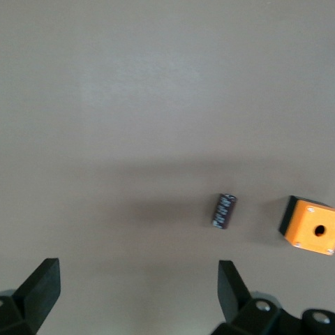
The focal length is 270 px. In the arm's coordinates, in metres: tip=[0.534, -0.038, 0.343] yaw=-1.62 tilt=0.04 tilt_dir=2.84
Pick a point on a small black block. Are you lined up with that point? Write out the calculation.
Small black block: pixel (224, 210)
Going straight down, the gripper lands at: (154, 171)
Error right in the picture ≈ 0.127 m
Error up in the picture ≈ -0.069 m
Picture right, in the arm's axes = (cos(yaw), sin(yaw)) = (cos(-1.62), sin(-1.62)) = (-0.049, -0.999)
Picture up, in the arm's axes = (-sin(yaw), cos(yaw)) = (0.999, -0.049)
Move = error right × picture right + error up × picture up = 0.127 × (-0.049, -0.999) + (-0.069) × (0.999, -0.049) = (-0.075, -0.123) m
Target = tip + move = (0.534, -0.038) + (-0.075, -0.123) = (0.459, -0.161) m
Length of the move = √((-0.075)² + (-0.123)²) = 0.144 m
Lined up (within 0.02 m)? 0.144 ≥ 0.02, so no
